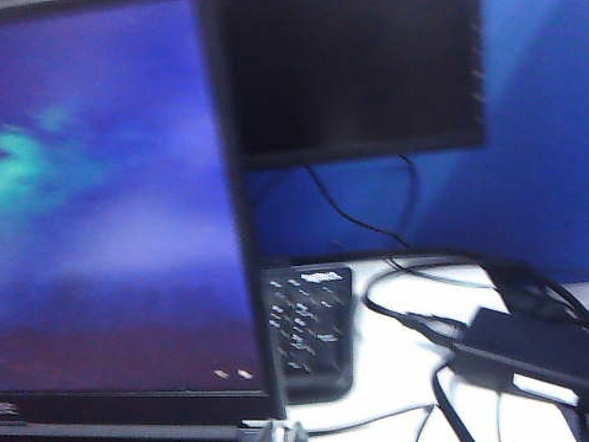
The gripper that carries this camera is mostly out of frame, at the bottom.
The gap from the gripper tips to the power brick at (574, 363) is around twenty-nine centimetres.
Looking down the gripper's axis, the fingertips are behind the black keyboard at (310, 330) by twenty-four centimetres.
